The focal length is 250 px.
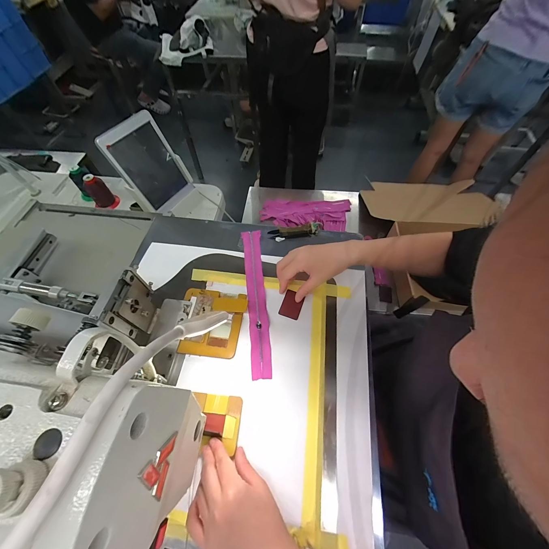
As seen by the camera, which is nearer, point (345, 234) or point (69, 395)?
point (69, 395)

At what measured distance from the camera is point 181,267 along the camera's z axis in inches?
19.16

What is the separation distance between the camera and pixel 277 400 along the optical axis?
364 millimetres

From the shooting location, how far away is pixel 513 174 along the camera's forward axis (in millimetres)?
1568

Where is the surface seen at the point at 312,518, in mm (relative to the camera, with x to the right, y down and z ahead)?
(46, 295, 301)

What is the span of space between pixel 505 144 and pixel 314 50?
1.665 metres

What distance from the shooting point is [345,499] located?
31.7cm

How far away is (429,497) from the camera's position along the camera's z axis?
0.288 metres

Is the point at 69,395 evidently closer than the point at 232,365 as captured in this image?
Yes

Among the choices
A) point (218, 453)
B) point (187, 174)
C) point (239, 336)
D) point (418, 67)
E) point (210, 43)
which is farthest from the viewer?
point (418, 67)

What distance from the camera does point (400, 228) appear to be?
0.793 meters

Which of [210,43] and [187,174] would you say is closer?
[187,174]

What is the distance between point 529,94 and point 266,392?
1.509 metres

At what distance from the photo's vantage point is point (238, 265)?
0.486 meters

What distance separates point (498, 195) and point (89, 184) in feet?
7.458

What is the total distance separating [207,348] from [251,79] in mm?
1344

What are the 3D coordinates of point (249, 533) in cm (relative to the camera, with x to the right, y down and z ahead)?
(-2.5, 25.6, 24.5)

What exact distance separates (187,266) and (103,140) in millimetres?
339

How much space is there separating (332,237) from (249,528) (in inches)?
18.06

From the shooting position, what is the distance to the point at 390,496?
1.351 feet

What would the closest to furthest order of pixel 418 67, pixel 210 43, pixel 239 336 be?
pixel 239 336, pixel 210 43, pixel 418 67

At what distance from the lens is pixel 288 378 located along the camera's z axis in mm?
377

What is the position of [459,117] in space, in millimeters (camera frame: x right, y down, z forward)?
(858, -727, 1152)
